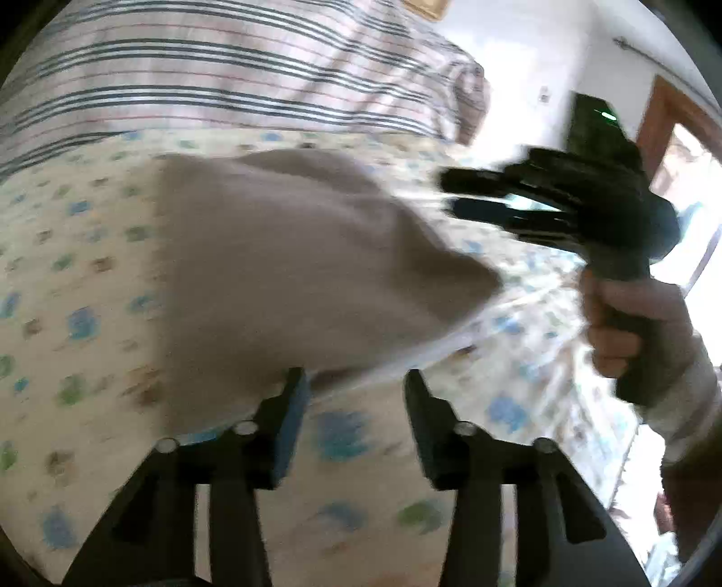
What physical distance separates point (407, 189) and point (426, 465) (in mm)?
390

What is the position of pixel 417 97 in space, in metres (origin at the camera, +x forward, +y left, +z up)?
(0.489, -0.139, 0.465)

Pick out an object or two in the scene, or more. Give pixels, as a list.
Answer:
- yellow animal-print quilt [81,317]
- small beige fleece garment [289,267]

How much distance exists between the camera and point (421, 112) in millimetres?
515

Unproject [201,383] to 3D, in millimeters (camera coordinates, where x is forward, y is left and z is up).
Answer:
(141, 90, -46)

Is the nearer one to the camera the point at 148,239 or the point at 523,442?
the point at 523,442

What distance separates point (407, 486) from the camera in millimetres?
130

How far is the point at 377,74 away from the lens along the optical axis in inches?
16.15

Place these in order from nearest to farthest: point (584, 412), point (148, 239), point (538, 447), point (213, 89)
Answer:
point (538, 447) → point (584, 412) → point (148, 239) → point (213, 89)

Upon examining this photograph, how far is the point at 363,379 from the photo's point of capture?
0.167 meters

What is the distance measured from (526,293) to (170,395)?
0.372 m

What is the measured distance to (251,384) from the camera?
146 mm

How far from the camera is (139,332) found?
0.155 meters

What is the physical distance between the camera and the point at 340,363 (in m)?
0.162

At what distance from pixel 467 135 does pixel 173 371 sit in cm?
77.4

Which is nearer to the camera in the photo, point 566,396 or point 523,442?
point 523,442

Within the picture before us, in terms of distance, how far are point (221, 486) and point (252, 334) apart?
0.115 meters

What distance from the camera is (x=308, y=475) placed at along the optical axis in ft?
0.428
